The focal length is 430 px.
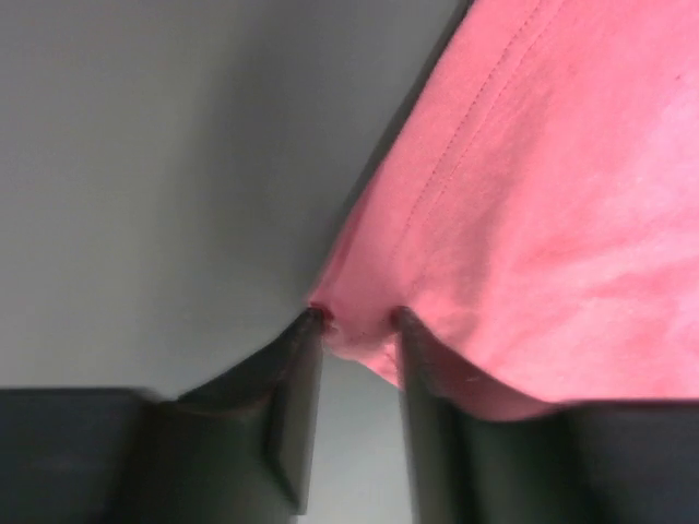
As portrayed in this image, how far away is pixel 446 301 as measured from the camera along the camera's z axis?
0.152 meters

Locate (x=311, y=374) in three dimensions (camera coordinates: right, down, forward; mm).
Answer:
(-13, 35, 131)

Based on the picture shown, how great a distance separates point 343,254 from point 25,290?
0.102 m

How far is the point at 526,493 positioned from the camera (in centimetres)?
4.5

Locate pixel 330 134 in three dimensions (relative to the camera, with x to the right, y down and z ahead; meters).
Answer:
(-0.007, -0.039, 0.129)

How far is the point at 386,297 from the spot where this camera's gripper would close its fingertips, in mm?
12

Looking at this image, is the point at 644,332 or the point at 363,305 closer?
the point at 363,305

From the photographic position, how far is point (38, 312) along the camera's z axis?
5.41 inches

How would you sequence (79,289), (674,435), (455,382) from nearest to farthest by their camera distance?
(674,435) → (455,382) → (79,289)

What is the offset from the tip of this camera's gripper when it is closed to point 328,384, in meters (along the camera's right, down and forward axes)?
(-0.011, 0.027, 0.011)

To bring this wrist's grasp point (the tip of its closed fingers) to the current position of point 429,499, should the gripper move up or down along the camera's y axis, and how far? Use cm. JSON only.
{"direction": "down", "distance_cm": 2.9}

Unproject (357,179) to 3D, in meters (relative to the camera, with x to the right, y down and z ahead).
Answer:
(0.001, -0.026, 0.135)

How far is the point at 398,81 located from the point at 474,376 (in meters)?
0.087

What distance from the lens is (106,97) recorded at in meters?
0.118

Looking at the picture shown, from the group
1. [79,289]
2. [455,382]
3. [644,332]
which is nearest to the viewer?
[455,382]

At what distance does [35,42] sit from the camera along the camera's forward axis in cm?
11.2

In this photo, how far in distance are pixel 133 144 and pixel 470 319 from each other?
0.124m

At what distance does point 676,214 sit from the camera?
15.2 centimetres

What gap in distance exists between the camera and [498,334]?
16.0 centimetres

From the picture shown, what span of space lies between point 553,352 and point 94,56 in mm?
182

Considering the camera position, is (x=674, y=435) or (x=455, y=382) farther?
(x=455, y=382)

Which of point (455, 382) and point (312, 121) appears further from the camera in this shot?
point (312, 121)

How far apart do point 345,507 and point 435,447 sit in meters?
0.128

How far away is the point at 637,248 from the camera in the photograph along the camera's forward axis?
15.5cm

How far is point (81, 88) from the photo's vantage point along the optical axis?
117 mm

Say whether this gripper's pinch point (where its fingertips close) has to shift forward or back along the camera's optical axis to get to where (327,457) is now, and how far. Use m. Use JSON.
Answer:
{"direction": "forward", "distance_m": 0.023}

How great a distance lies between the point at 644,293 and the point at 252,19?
0.546ft
